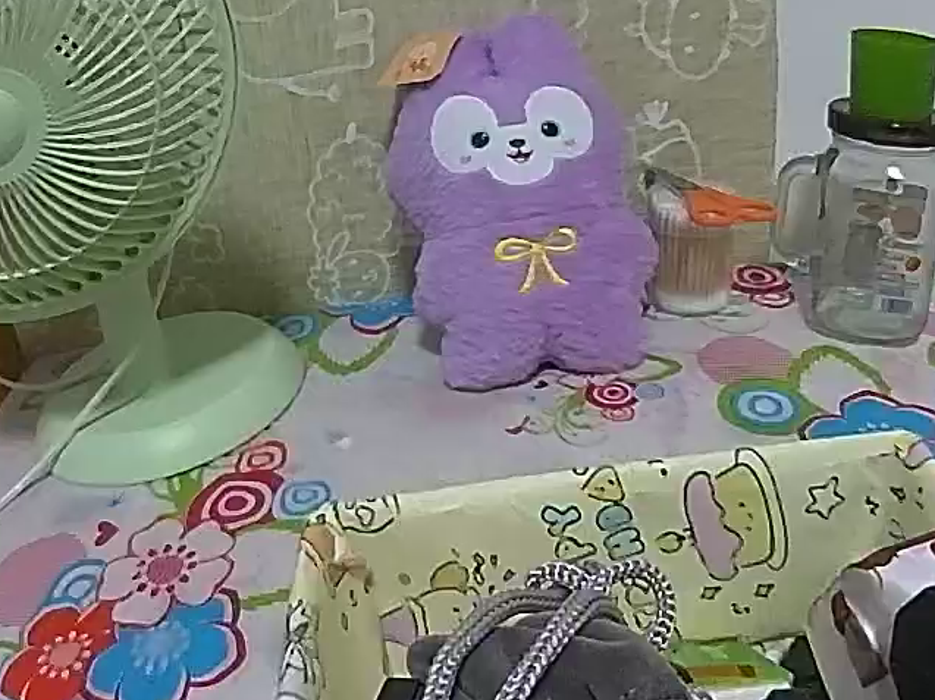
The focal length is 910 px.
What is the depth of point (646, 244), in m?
0.506
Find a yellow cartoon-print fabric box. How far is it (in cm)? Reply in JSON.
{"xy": [752, 534], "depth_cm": 28.4}
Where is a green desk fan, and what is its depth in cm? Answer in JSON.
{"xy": [9, 104], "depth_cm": 28.4}
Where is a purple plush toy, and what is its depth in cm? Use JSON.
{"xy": [507, 157], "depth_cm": 46.9}
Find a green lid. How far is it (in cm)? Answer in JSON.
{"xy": [890, 78], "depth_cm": 44.6}
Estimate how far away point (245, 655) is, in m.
0.343
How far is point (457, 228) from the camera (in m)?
0.475
